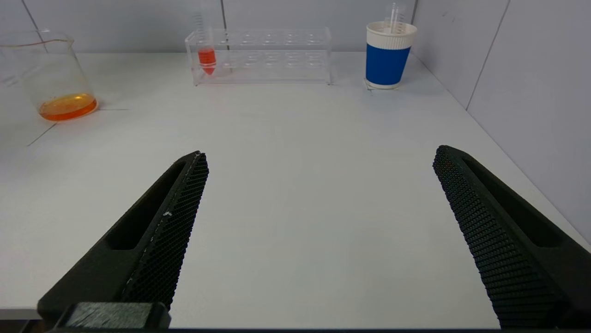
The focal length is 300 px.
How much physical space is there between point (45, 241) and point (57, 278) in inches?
1.93

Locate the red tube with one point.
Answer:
[206,55]

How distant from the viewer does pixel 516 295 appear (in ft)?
0.25

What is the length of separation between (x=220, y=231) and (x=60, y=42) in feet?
1.12

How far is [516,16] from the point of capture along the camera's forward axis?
1.114ft

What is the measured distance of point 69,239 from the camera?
10.43 inches

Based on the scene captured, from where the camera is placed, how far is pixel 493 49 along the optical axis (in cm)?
38.1

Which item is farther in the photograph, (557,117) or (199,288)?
(557,117)

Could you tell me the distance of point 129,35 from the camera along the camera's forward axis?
0.65 m

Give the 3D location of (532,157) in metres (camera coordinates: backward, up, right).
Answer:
(-0.324, 0.014, 0.255)

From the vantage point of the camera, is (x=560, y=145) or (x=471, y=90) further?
(x=471, y=90)

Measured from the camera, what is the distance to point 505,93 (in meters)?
0.36

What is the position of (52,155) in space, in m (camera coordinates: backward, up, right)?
(-0.363, 0.019, -0.299)

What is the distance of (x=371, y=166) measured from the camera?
34.4cm

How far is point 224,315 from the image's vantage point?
212mm

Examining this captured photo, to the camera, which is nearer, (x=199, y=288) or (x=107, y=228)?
(x=199, y=288)

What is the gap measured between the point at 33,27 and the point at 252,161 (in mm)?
656

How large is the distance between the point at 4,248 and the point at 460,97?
57.5cm
